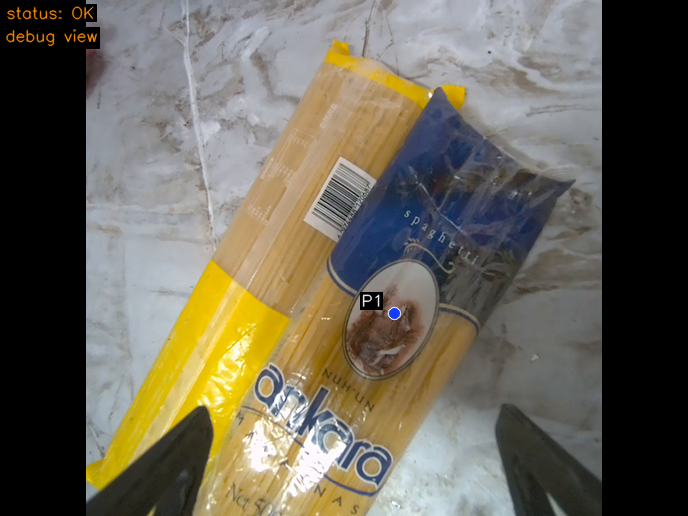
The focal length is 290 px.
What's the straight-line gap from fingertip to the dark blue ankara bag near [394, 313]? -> 52 mm
